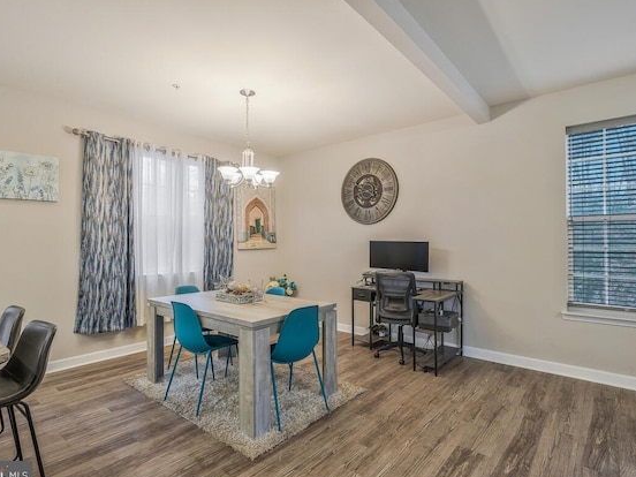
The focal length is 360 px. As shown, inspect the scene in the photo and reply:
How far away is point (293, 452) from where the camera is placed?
218 centimetres

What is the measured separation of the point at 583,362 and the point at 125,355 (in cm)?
468

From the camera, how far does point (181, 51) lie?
2.64m

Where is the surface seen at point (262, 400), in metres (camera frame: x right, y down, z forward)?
(-0.37, 1.06, 2.34)

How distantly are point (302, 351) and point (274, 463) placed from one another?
0.72 m

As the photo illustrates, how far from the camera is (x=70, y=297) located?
3644mm

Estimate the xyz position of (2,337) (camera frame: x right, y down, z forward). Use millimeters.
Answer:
(-1816, 568, 2071)

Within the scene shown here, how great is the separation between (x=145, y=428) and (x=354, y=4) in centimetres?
296

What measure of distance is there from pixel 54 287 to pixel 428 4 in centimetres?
402

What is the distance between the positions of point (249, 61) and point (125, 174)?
208 cm

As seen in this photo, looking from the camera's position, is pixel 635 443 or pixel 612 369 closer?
pixel 635 443

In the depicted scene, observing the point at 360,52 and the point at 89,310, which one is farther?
the point at 89,310

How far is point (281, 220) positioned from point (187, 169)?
1769 mm

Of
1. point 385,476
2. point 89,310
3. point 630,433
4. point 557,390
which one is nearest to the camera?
point 385,476

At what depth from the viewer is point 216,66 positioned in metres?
2.86

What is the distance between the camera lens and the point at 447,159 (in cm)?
408

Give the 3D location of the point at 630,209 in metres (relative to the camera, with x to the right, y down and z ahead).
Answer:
(2.78, -0.26, 3.14)

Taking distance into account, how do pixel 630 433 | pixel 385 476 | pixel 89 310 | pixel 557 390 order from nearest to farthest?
1. pixel 385 476
2. pixel 630 433
3. pixel 557 390
4. pixel 89 310

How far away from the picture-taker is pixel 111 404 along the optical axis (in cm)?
281

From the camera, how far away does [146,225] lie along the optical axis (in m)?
4.17

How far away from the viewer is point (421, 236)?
430 centimetres

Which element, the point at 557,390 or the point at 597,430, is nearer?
the point at 597,430

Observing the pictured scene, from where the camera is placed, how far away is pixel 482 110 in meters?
3.56
